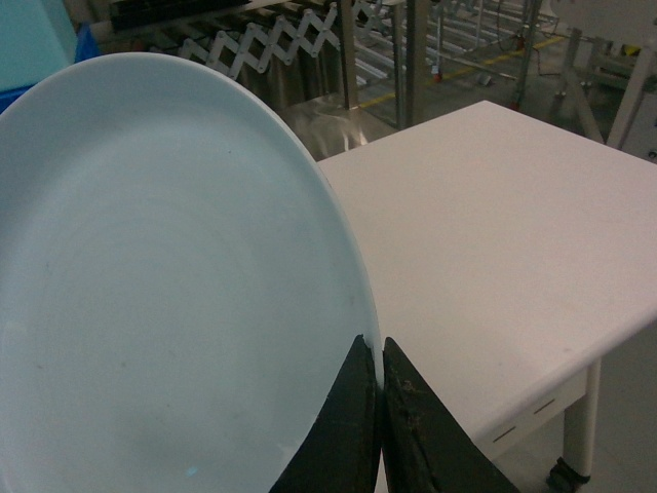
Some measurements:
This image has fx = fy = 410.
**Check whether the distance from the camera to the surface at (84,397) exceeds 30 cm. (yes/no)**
no

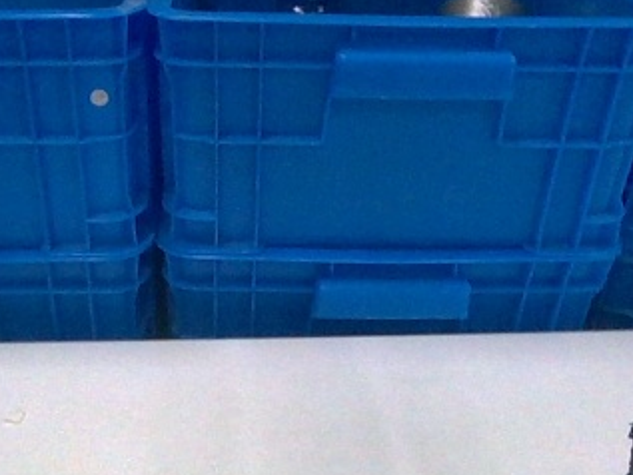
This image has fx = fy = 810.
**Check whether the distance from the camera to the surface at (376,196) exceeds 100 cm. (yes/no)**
no

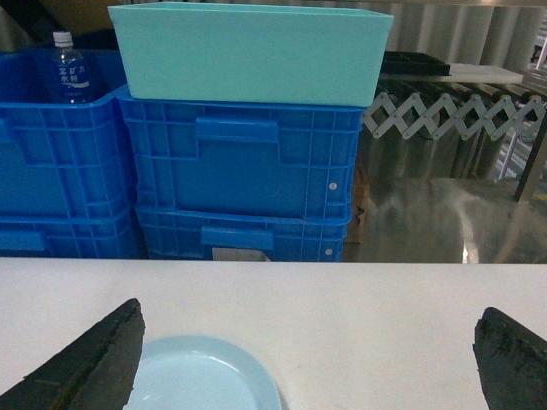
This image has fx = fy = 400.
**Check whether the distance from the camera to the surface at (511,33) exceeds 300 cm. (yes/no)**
no

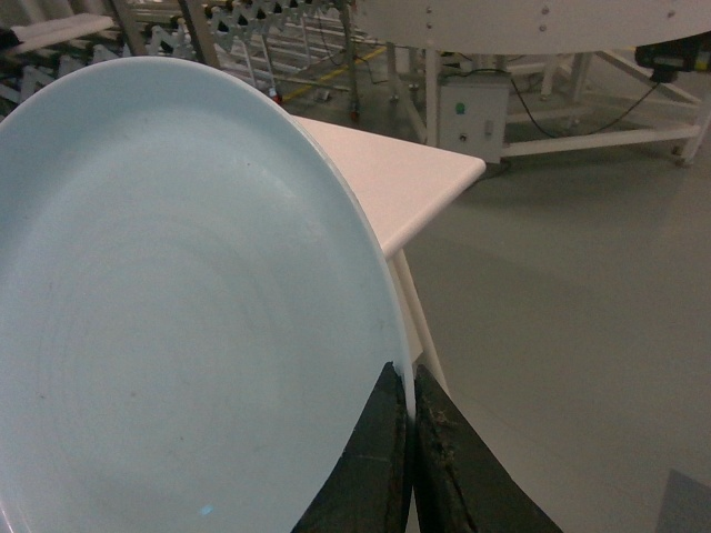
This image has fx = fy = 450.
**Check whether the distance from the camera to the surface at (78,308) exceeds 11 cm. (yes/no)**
yes

